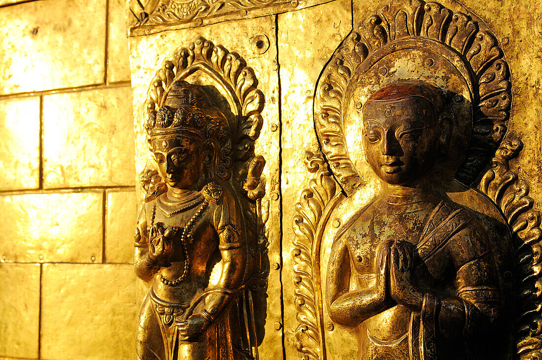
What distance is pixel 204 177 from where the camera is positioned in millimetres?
2557

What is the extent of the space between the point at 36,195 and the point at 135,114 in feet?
3.04

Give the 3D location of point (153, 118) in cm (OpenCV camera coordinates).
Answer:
(-59, -31, 253)

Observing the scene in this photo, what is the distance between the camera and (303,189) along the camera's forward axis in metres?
2.44

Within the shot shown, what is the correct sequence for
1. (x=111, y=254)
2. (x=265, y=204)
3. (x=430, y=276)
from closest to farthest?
(x=430, y=276), (x=265, y=204), (x=111, y=254)

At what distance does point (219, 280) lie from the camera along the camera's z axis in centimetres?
245

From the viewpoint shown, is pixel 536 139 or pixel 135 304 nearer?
pixel 536 139

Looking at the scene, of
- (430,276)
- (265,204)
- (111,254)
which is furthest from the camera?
(111,254)

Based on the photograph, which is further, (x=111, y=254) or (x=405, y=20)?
(x=111, y=254)

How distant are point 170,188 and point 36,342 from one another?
55.4 inches

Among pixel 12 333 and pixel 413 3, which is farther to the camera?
pixel 12 333

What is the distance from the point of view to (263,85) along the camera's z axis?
256 centimetres

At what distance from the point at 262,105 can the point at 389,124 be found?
728 mm

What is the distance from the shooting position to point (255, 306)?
2488 millimetres

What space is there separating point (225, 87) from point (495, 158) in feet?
4.41

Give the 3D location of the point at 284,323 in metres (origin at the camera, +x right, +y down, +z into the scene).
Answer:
(0.06, 0.69, 2.44)

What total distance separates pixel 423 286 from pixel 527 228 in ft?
1.66

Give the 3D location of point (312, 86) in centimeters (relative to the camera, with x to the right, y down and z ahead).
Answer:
(20, -46, 246)

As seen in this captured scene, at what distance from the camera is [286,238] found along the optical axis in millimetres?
2467

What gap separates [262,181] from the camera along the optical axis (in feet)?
8.29

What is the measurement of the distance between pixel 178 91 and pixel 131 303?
1.26 m

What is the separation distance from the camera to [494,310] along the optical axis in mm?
1938

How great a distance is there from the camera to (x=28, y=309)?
312cm
